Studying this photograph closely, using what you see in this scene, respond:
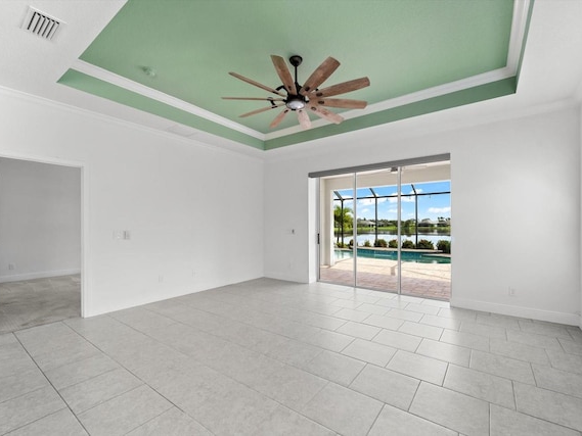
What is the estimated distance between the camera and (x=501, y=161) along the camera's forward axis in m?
3.85

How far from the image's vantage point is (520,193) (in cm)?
371

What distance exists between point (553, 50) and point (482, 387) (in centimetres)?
294

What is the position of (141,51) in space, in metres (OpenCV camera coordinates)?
(-1.60, -1.80, 3.07)

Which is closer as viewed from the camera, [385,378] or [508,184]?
[385,378]

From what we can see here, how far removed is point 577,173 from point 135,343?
5540 millimetres

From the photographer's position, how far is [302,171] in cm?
606

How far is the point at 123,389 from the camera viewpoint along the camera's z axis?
2200 mm

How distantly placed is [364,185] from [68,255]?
760 cm

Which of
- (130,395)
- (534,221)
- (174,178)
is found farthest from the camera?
(174,178)

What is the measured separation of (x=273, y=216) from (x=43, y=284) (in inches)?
195

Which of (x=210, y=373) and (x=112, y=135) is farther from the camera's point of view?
(x=112, y=135)

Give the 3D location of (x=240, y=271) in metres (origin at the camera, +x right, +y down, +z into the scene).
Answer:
(-1.07, 1.16, 6.12)

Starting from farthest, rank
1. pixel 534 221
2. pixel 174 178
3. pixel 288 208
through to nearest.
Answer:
pixel 288 208, pixel 174 178, pixel 534 221

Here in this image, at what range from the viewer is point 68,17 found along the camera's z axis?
2206mm

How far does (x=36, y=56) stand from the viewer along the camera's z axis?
2.67 meters

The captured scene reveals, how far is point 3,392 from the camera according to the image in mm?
2194

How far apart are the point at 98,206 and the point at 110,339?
1.88 meters

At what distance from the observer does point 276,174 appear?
6.49 m

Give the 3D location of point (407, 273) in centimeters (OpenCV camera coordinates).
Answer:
(274, 129, 649)

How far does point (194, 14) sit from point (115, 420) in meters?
3.23

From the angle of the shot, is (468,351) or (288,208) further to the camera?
(288,208)

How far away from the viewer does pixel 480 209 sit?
4011 mm
